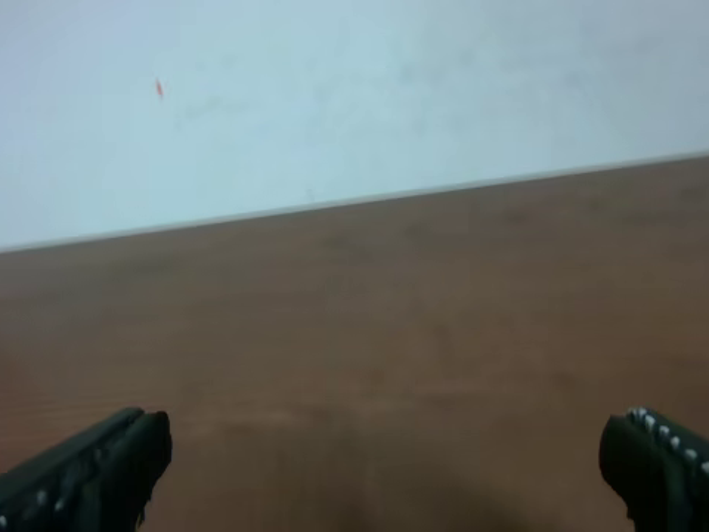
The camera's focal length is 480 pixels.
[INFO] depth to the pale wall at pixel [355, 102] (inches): 22.0
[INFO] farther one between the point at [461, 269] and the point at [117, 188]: point at [117, 188]
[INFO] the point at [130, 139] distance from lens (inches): 22.8
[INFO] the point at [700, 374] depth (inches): 11.7
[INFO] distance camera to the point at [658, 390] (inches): 11.5
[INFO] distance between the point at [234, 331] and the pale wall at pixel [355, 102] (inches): 11.9
